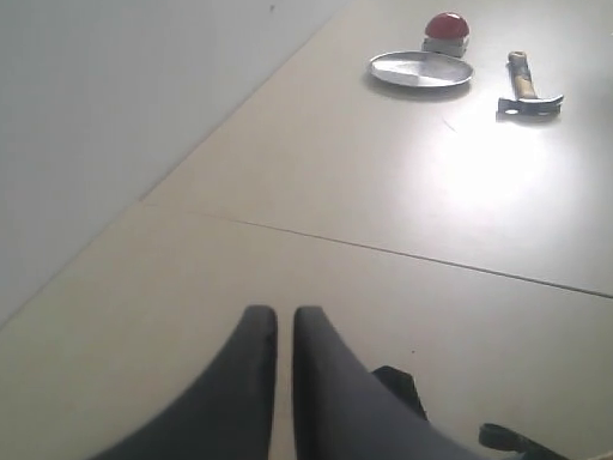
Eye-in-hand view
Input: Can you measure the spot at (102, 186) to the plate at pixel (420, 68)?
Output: 66.7 cm
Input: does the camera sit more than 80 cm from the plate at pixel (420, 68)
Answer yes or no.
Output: Yes
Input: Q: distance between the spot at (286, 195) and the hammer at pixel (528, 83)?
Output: 52.3 cm
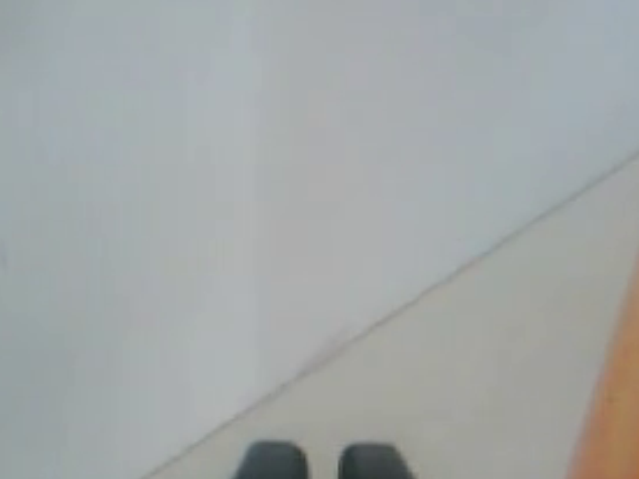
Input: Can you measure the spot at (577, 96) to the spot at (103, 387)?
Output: 20.2 cm
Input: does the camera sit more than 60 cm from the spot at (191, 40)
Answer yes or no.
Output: No
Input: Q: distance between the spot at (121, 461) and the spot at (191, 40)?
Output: 13.8 cm
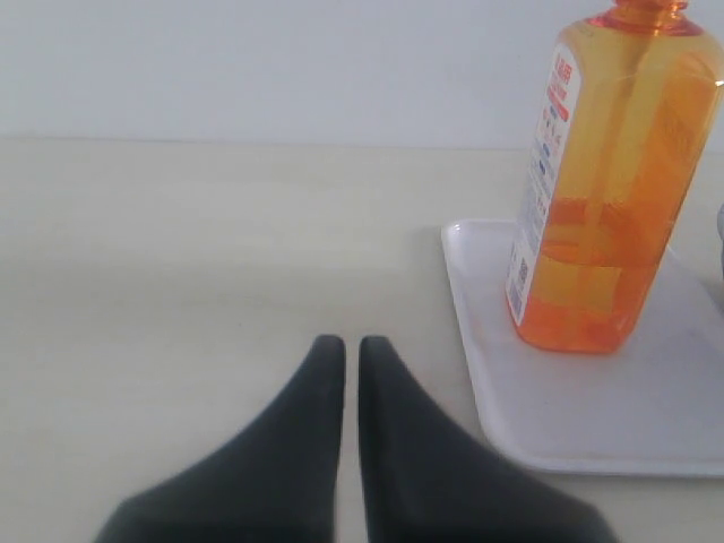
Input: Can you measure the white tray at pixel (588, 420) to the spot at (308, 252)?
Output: 25.1 cm
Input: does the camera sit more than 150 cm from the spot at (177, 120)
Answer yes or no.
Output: No
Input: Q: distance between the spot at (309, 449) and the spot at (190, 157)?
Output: 60.0 cm
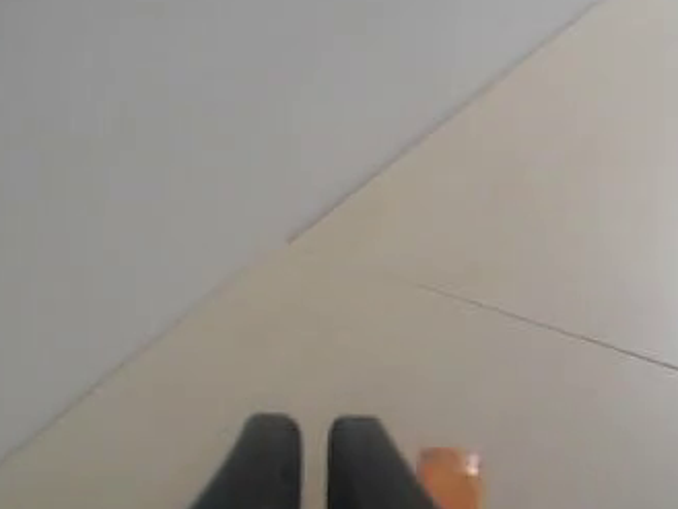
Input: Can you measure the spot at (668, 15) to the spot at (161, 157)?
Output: 78.9 cm
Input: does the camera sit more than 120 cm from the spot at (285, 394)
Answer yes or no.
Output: No
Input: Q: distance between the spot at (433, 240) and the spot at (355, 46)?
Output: 15.1 cm
